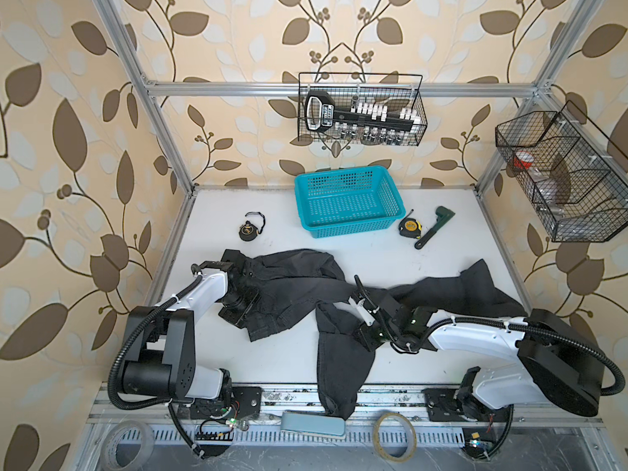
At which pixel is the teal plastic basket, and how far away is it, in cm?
(349, 201), 119.2 cm
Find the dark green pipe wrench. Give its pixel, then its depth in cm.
(444, 215), 112.5 cm
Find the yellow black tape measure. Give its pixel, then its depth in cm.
(410, 227), 107.5 cm
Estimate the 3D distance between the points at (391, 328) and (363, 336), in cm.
11.6
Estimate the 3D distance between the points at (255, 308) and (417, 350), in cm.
41.9
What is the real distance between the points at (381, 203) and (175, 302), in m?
0.841
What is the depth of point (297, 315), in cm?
87.6
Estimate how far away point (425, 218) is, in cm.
112.1
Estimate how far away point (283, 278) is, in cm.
91.1
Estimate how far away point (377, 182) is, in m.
1.187
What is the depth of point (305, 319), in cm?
89.5
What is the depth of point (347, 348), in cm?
81.6
